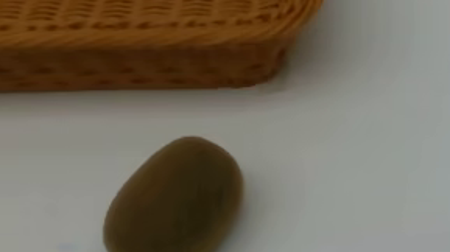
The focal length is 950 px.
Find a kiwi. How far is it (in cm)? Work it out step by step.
Position in the image: (175, 209)
Edge pixels: (136, 171), (215, 251)
Size in pixels = sqrt((215 - 136)^2 + (251 - 171)^2) = 112 px
Real size ≈ 5.6 cm
Distance from the camera = focal length * real size / size in pixels = 950 * 5.6 / 112 = 47.5 cm
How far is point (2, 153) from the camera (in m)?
0.54
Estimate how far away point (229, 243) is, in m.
0.48
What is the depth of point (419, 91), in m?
0.54
